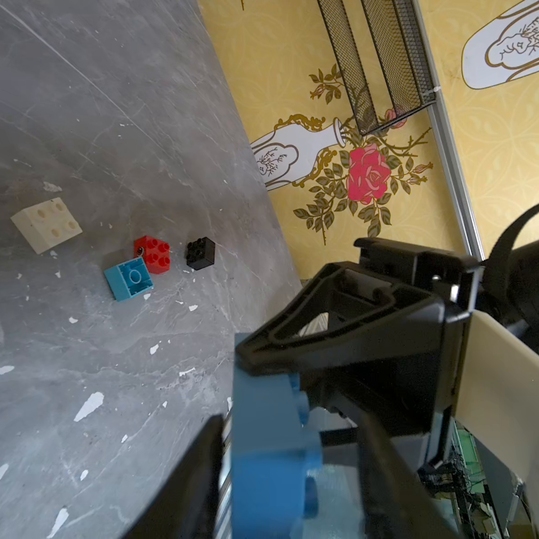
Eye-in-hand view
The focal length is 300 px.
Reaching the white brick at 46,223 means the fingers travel eight inches left, zero inches up and six inches forward.
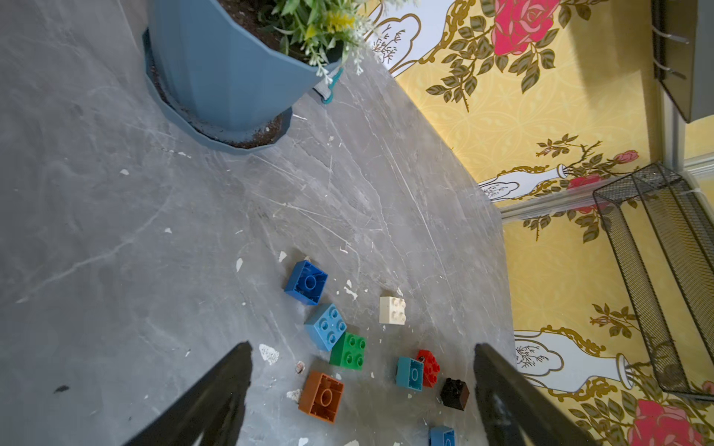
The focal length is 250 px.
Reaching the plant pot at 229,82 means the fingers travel four inches left, three inches up and five inches forward.
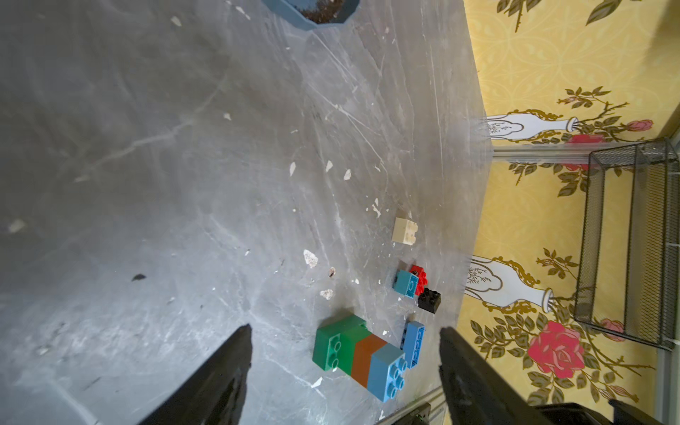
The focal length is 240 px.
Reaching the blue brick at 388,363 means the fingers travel two inches right, five inches down and three inches forward.
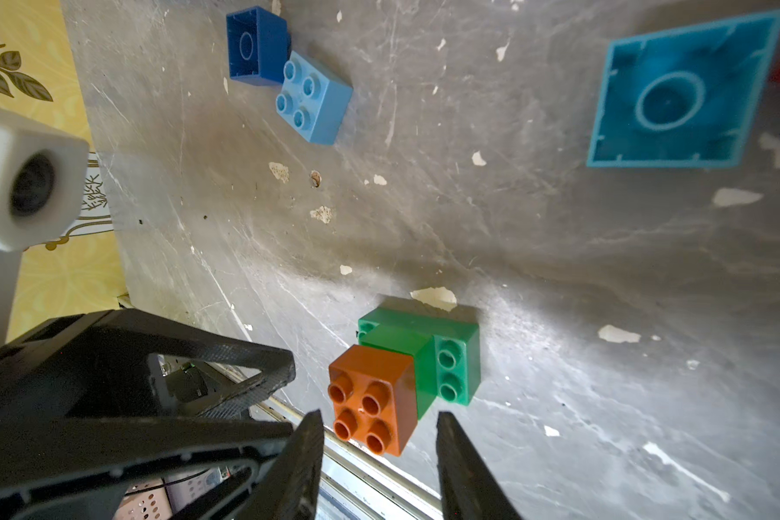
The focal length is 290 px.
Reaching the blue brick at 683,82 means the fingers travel three inches right, four inches up and one inch forward.
